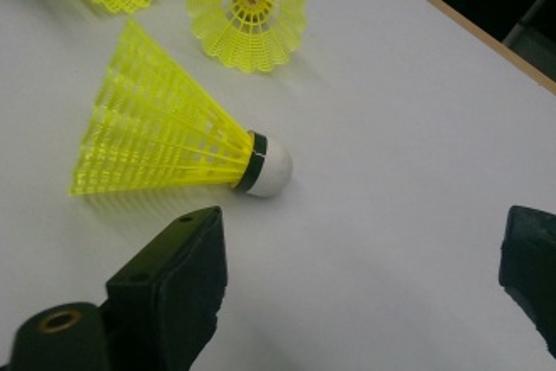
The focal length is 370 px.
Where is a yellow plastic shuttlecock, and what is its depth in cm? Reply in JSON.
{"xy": [164, 140], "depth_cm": 12.4}
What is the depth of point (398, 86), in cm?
27.1
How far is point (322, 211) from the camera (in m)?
0.179
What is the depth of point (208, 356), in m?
0.125
